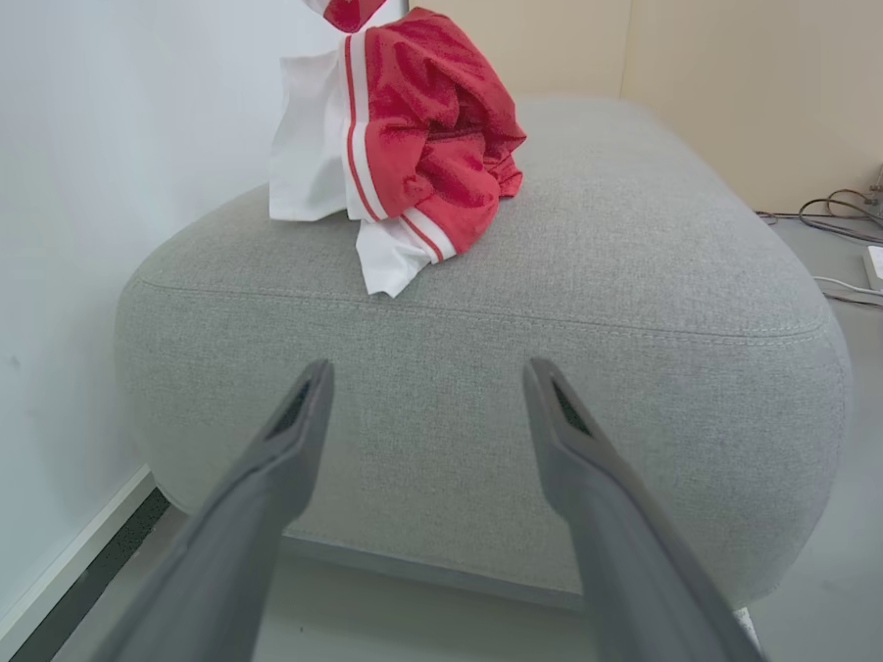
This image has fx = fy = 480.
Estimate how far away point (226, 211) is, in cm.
43.2
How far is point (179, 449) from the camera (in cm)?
38.4
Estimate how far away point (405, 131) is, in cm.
32.2
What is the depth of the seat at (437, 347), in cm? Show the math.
Physical size ≈ 51.0 cm
Edges: (115, 340), (848, 357)
Size in pixels = sqrt((848 - 115)^2 + (357 - 340)^2) = 733 px
Distance from the camera = focal length * physical size / size in pixels = 480 * 51.0 / 733 = 33.4 cm
